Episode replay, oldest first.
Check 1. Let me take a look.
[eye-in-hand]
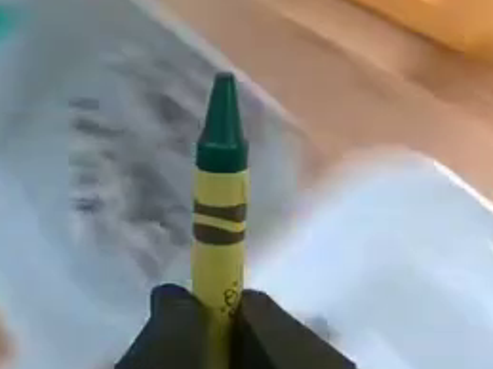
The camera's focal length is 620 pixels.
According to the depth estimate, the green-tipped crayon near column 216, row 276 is 9.4 cm from the camera.
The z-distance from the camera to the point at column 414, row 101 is 28.2 cm.
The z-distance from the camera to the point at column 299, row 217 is 27.7 cm.
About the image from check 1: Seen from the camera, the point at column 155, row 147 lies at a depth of 31.3 cm.
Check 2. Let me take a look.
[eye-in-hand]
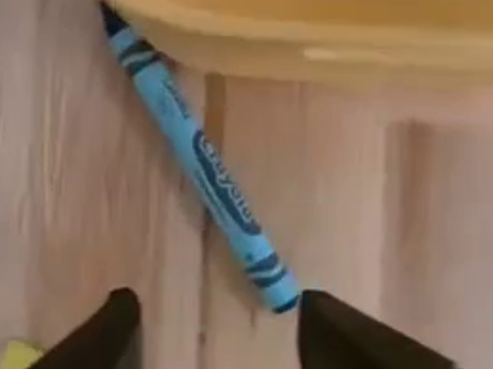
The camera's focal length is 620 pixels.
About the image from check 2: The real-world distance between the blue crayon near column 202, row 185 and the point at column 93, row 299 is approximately 4.0 cm.
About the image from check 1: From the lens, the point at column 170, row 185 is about 30.2 cm away.
